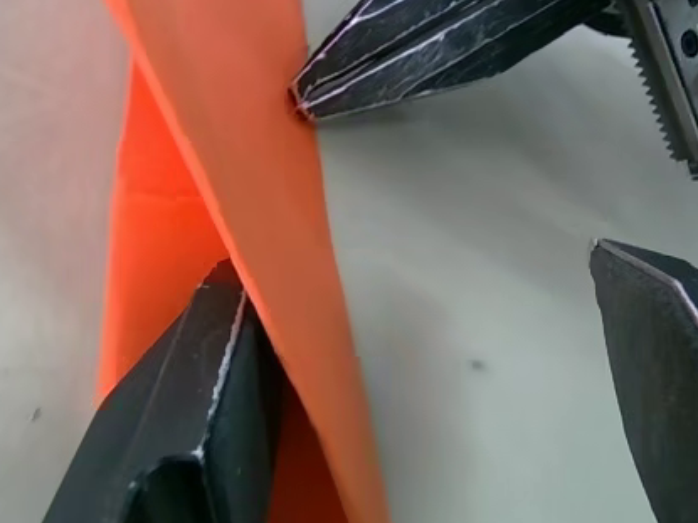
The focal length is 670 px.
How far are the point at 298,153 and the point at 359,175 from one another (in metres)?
0.02

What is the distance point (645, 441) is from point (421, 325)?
5.9cm

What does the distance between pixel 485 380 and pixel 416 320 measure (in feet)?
0.06

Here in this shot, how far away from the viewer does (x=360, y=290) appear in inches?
5.12

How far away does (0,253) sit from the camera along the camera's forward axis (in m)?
0.10

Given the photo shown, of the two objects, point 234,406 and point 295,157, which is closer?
point 234,406

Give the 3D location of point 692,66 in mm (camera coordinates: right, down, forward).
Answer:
(71, -41, 131)

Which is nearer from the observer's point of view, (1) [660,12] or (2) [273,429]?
(2) [273,429]

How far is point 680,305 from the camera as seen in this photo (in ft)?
0.23

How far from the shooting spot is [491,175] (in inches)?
6.64

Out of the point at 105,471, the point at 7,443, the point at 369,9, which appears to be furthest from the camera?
the point at 369,9

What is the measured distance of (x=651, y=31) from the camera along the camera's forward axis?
5.06 inches

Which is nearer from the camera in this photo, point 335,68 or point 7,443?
point 7,443

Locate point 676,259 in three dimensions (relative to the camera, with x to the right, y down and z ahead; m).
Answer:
(0.042, 0.000, 0.082)

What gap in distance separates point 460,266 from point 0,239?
0.292 ft

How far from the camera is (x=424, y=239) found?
0.15 meters

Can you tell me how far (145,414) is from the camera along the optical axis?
0.06 m

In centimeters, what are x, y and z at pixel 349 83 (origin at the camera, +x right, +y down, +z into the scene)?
(0.0, -3.5, 12.9)

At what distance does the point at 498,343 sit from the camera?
14.0 centimetres

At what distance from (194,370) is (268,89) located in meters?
0.08

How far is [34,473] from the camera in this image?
0.09 metres

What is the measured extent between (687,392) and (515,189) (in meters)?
0.11

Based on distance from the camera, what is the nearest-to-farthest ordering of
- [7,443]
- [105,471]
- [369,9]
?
[105,471], [7,443], [369,9]
